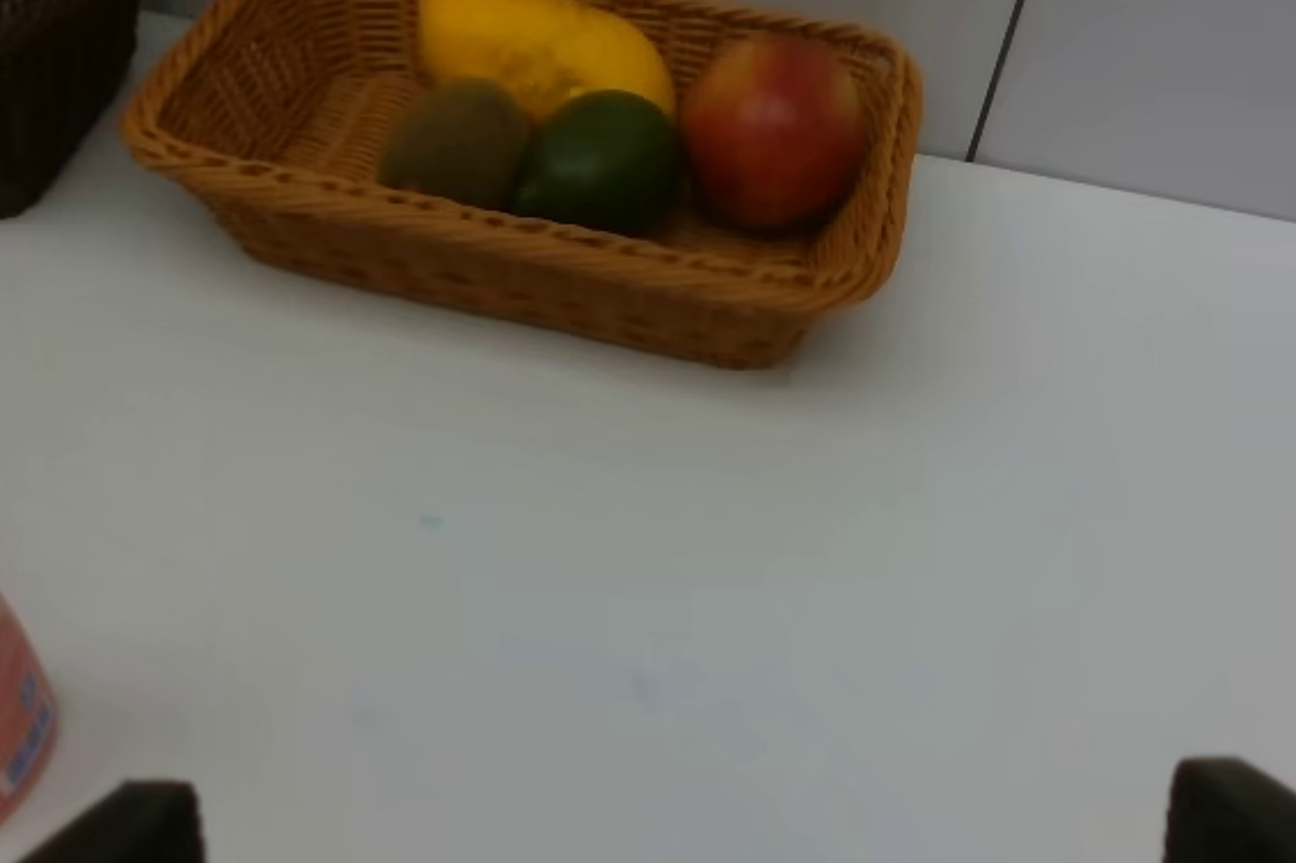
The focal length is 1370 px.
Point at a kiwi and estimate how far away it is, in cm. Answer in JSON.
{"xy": [456, 143], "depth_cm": 54.7}
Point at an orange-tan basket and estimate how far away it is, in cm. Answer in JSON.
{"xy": [269, 113], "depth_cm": 61.3}
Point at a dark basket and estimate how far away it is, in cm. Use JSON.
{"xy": [19, 12], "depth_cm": 52.5}
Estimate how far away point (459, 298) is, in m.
0.559
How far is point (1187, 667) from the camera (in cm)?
48.2
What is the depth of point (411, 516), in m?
0.494
